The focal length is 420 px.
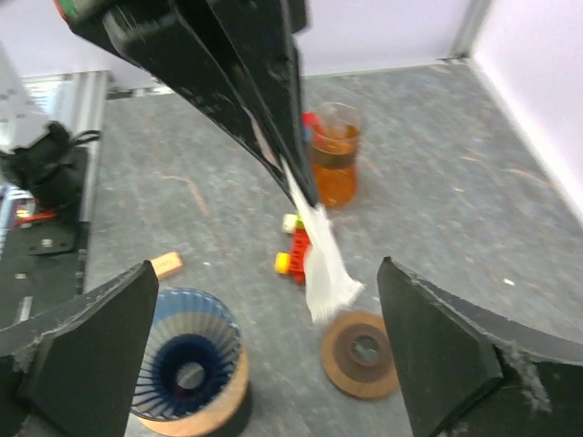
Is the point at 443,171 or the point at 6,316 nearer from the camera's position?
the point at 6,316

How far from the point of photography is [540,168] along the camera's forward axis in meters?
0.679

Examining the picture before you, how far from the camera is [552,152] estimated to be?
68.5cm

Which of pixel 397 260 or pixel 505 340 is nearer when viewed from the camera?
pixel 505 340

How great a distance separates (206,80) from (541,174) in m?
0.678

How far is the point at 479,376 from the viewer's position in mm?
80

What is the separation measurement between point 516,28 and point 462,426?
836 mm

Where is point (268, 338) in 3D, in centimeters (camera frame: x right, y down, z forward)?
(-2.9, 14.5, 49.7)

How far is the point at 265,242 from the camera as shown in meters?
0.575

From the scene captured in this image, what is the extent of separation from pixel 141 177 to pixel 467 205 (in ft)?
1.631

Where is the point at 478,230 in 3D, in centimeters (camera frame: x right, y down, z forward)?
(26.6, 1.7, 60.3)

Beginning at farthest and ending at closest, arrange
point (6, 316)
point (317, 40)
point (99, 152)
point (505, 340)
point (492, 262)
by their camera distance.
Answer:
point (317, 40) > point (99, 152) > point (492, 262) > point (6, 316) > point (505, 340)

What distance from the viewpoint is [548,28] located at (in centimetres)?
67.7

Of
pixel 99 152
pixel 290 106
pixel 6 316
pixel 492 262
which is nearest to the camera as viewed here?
pixel 290 106

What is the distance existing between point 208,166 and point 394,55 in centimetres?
48.5

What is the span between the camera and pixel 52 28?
70.8 centimetres

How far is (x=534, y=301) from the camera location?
1.776 feet

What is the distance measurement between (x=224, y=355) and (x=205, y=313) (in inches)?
1.47

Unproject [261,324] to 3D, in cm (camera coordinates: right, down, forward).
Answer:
(-3.8, 13.0, 50.7)

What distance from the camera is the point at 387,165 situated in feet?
2.195

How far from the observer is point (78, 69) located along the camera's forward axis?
2.555ft

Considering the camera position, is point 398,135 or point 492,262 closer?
point 492,262
